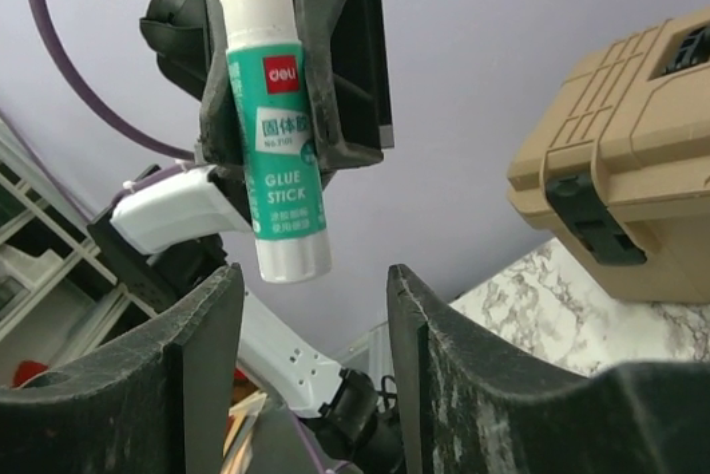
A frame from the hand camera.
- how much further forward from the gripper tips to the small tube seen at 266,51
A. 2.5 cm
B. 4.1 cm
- A
